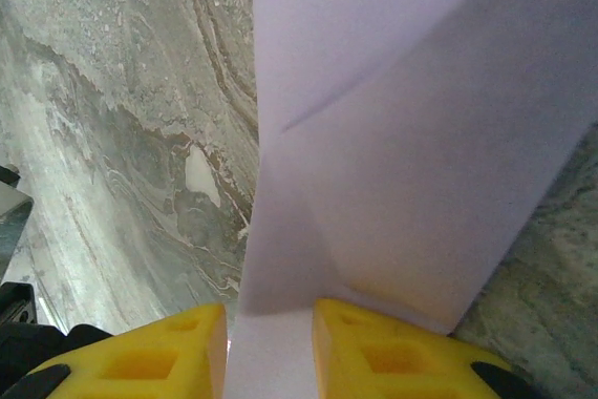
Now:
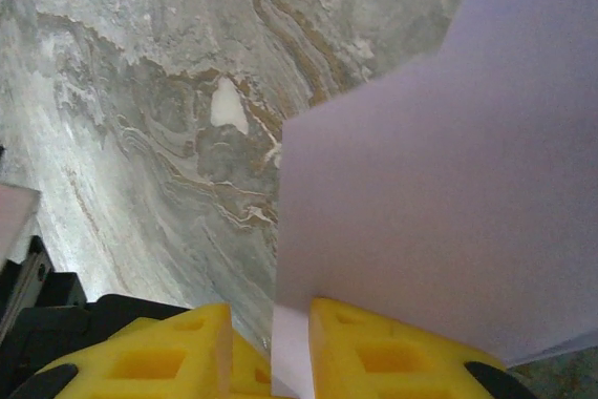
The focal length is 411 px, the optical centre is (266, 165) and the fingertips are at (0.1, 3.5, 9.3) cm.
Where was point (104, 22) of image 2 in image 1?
[83, 61]
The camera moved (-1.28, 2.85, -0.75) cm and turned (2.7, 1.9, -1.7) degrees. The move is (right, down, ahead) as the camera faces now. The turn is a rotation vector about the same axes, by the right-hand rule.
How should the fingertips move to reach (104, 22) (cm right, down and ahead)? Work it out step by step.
Same point in image 1: (83, 61)
Lens distortion: small
Corrected for the turn = (83, 61) rotated by (-2.7, -1.9, 1.7) degrees = (71, 74)
Parallax in y = 74 − 22 = 52 px
Pixels from centre = 74 − 165 = -91 px
Depth = (focal length × move down − pixels from centre × move ahead) ÷ parallax = (411 × 2.85 − (-91) × (-0.75)) ÷ 52 = (1171.35 − 68.25) ÷ 52 = 1103.1 ÷ 52 = 21.2 cm
Right of the camera = (x − centre x) × depth ÷ focal length = (104 − 266) × 21.2 ÷ 411 = -8.4 cm
Down from the camera = (y − centre y) × depth ÷ focal length = (22 − 165) × 21.2 ÷ 411 = -7.4 cm
Offset = (right, down, depth) − fingertips = (-8.4, -7.4, 21.2) − (0.1, 3.5, 9.3) = (-8.5, -10.9, 11.9) cm
Would the fingertips close on that exact spot? no
